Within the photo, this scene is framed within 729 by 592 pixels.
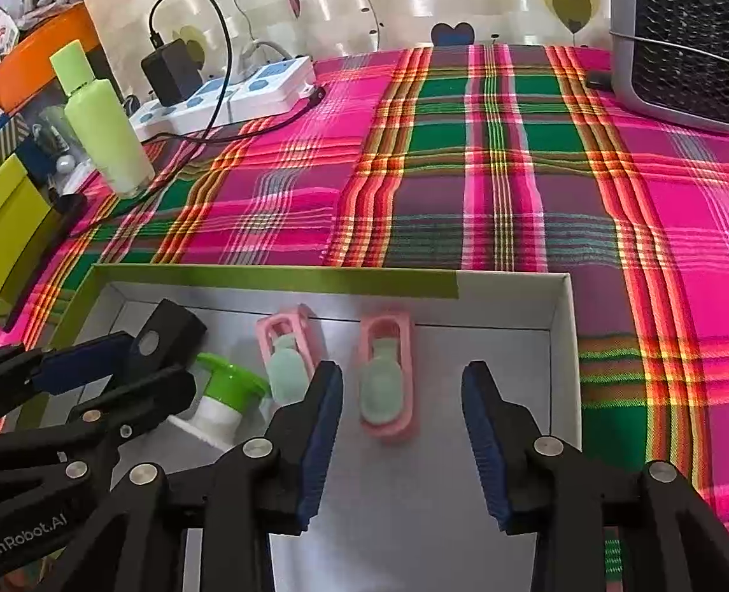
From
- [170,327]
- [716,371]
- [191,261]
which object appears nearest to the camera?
[716,371]

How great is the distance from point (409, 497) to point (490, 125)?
22.2 centimetres

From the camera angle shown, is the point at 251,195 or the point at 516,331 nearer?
the point at 516,331

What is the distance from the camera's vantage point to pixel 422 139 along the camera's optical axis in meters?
0.236

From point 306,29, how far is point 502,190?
0.342 metres

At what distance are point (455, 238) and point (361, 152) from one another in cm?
10.1

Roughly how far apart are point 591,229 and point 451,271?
0.295 ft

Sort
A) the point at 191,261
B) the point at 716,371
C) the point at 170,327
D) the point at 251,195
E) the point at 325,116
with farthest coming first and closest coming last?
the point at 325,116, the point at 251,195, the point at 191,261, the point at 170,327, the point at 716,371

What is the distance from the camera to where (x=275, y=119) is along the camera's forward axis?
305 millimetres

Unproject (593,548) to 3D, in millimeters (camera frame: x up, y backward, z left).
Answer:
(-43, -47, -37)

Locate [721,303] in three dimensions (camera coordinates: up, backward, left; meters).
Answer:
(-0.006, -0.120, -0.157)

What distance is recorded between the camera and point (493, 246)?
0.560 ft

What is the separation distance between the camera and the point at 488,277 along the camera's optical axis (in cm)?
12.2

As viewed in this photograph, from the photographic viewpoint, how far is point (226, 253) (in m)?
0.214

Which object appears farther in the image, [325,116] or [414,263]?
[325,116]

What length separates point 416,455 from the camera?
12.7 centimetres

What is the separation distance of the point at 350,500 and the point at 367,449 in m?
0.020

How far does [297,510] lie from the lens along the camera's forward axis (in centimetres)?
6.5

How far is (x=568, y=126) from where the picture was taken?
213 mm

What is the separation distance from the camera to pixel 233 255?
212mm

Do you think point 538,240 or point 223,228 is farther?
point 223,228

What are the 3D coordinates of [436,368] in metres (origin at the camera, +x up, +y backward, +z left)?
(-0.027, -0.143, -0.027)

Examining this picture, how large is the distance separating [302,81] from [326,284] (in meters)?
0.263
